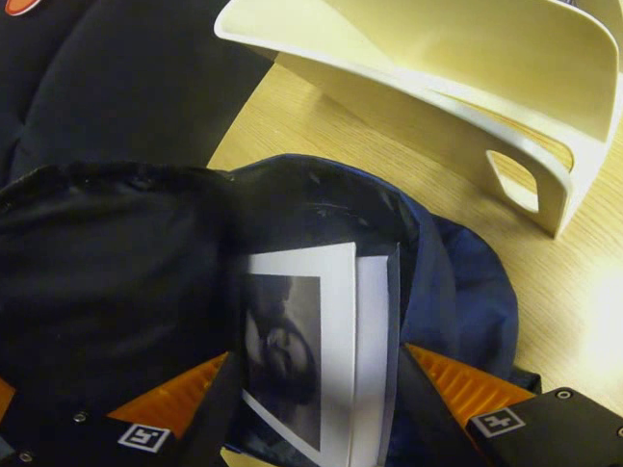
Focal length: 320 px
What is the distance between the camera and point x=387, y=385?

0.117 metres

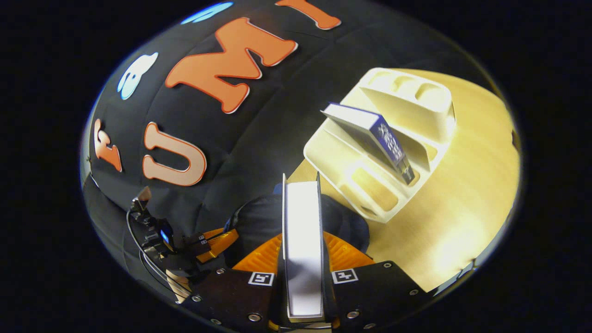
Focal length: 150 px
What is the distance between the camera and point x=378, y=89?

0.263 metres

